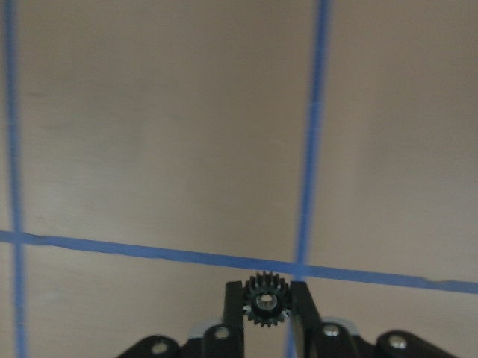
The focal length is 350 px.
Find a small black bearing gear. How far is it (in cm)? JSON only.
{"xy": [266, 291], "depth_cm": 14.3}
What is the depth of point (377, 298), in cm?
29.6
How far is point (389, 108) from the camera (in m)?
0.269
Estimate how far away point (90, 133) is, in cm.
27.7
